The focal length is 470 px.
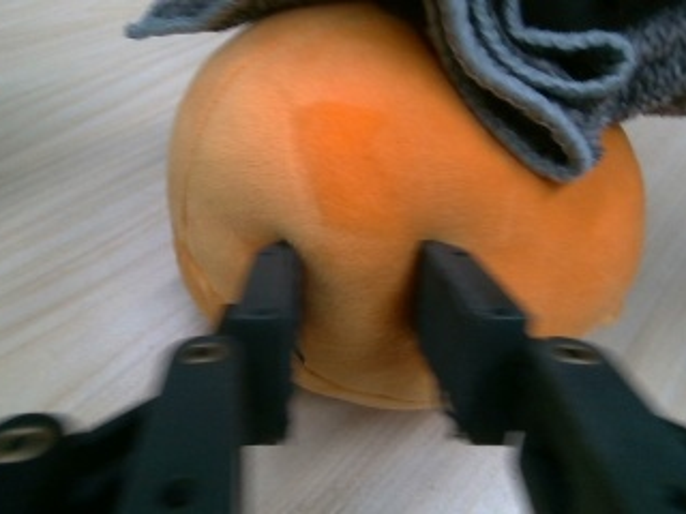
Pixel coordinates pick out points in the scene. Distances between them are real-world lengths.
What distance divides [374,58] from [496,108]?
0.03 m

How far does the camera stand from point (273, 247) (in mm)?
93

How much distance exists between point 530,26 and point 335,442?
0.406 feet

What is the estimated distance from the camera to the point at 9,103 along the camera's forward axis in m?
0.21

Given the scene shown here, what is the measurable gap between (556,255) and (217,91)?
0.08 metres

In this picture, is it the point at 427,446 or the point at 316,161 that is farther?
the point at 427,446

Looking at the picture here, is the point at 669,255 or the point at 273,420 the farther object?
the point at 669,255

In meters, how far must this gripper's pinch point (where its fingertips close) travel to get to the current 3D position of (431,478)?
0.07

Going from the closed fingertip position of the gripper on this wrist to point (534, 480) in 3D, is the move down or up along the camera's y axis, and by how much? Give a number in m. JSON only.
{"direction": "down", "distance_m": 0.024}

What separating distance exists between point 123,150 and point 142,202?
33 mm

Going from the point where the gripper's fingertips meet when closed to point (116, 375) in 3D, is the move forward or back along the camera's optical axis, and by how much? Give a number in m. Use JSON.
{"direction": "forward", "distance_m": 0.033}

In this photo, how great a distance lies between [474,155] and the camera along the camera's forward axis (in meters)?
0.09

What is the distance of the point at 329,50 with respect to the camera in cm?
9.3

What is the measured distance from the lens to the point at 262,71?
0.302 ft

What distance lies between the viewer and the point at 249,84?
0.09m

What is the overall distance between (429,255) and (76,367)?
0.12 meters

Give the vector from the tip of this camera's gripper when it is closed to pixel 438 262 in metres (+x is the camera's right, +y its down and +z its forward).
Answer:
(0.014, -0.006, -0.026)

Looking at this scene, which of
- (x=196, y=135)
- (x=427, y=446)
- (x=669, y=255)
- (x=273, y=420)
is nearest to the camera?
(x=273, y=420)

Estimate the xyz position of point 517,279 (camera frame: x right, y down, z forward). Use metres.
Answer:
(0.038, 0.005, 0.103)

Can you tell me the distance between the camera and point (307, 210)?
0.295 feet

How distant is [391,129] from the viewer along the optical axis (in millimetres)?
90

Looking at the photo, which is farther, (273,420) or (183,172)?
(183,172)

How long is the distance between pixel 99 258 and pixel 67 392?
0.05 metres

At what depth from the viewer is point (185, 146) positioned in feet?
0.32

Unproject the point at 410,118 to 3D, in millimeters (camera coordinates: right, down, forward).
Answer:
(13, -27, 91)

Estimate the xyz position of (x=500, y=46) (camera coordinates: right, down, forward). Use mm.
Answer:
(30, -40, 90)

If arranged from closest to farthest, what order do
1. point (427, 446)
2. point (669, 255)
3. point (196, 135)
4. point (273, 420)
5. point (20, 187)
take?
1. point (273, 420)
2. point (196, 135)
3. point (427, 446)
4. point (20, 187)
5. point (669, 255)
